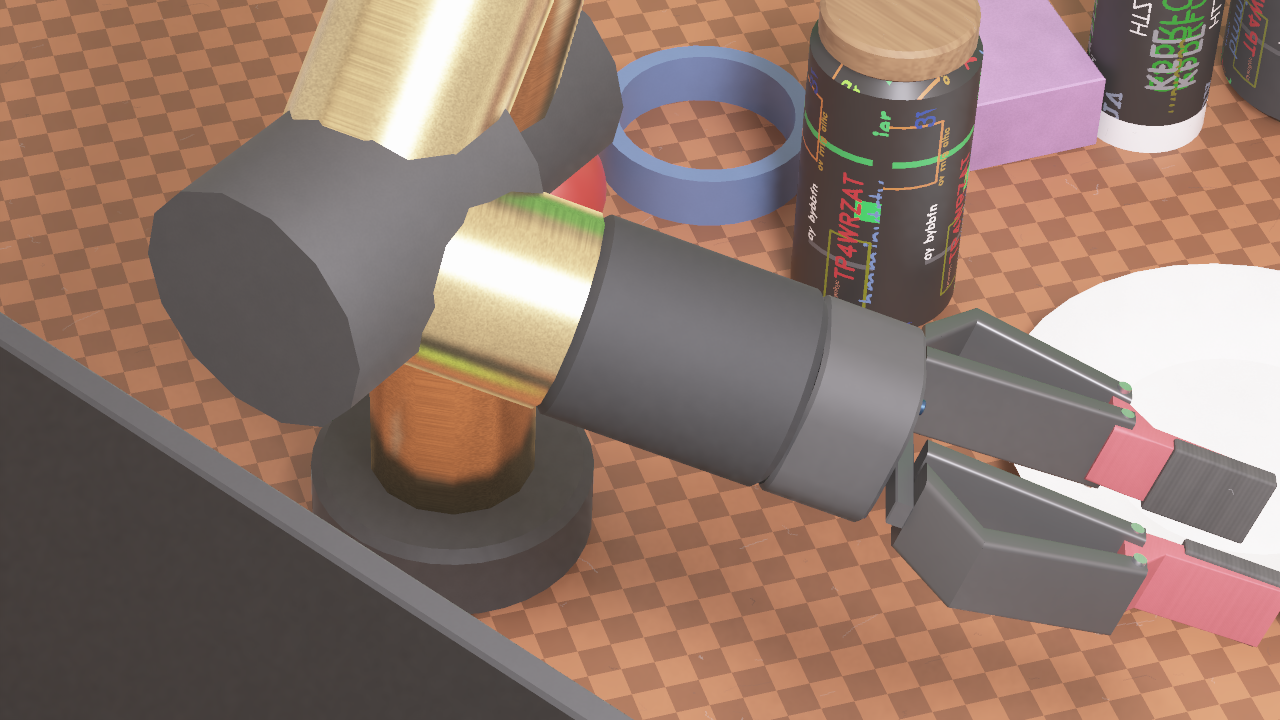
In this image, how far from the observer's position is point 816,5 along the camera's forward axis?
1677 millimetres

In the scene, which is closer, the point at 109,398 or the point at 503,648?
the point at 503,648

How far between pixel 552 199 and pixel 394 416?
10.26 inches

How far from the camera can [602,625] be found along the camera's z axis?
1.392 m

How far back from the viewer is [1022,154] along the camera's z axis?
159.8 cm

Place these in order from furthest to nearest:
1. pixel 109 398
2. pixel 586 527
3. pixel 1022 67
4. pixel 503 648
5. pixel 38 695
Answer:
pixel 1022 67, pixel 586 527, pixel 38 695, pixel 109 398, pixel 503 648

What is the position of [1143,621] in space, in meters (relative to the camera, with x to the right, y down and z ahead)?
(0.190, 0.099, 1.403)

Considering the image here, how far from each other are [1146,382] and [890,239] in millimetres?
121

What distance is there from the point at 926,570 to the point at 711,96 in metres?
0.547

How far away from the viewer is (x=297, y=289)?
1068 millimetres

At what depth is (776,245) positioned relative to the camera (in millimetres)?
1555

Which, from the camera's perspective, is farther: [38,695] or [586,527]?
[586,527]

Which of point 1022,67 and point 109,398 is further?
point 1022,67

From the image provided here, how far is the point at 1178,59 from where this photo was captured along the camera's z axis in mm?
1574

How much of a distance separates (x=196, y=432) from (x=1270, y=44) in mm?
495

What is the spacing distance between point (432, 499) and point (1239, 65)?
45.5 centimetres

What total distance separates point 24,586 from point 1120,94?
800mm

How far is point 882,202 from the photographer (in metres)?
1.460

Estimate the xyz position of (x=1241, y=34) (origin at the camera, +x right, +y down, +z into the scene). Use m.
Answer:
(0.261, -0.141, 1.615)

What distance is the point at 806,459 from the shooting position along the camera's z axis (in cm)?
111.9

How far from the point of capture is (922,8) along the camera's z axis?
1.435 metres

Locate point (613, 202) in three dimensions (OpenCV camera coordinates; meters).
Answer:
(-0.011, -0.067, 1.571)

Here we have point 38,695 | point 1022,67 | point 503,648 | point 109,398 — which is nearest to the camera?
point 503,648
